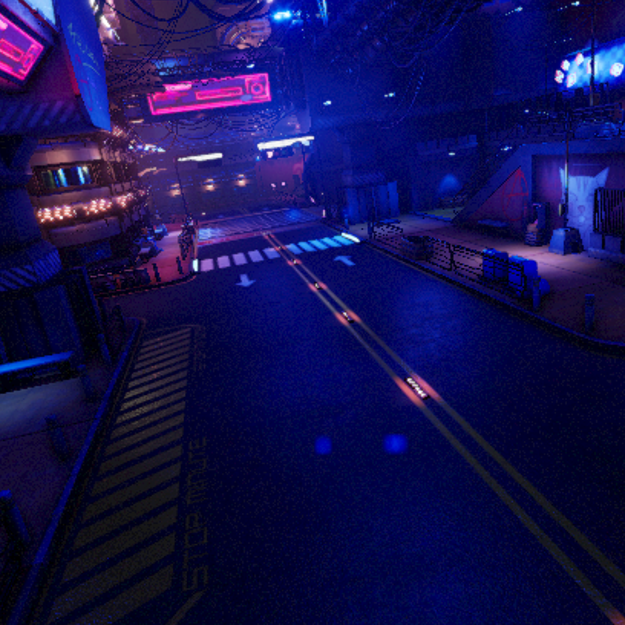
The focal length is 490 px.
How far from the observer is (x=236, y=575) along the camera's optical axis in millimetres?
7520

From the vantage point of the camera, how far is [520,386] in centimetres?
1138

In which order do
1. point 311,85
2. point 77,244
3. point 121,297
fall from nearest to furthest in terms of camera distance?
1. point 121,297
2. point 77,244
3. point 311,85

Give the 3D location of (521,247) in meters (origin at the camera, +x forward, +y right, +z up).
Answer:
(23.26, 10.20, 3.16)

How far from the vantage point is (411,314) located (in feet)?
56.5

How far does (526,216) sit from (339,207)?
19.4 meters

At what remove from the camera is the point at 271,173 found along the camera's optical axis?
253 feet

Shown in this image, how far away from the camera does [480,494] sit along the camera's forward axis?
8256mm

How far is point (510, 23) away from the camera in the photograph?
117 feet

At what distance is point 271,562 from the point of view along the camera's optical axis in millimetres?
7625

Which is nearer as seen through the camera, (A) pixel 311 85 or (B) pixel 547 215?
(B) pixel 547 215

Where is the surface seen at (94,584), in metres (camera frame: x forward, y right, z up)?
(7.84, -3.38, -4.24)

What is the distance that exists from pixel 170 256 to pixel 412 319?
23766 millimetres

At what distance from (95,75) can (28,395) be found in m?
11.0

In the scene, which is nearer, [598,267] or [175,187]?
[598,267]

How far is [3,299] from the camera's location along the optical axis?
16.2 meters

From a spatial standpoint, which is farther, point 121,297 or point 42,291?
point 121,297

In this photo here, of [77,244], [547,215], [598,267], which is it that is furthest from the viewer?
[77,244]

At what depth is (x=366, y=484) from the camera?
8.97 m

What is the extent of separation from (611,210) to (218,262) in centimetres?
2222

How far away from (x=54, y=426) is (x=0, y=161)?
9239 millimetres

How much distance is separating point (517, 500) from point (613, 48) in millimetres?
35927

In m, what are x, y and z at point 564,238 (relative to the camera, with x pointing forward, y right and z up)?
(20.70, 10.98, 3.22)
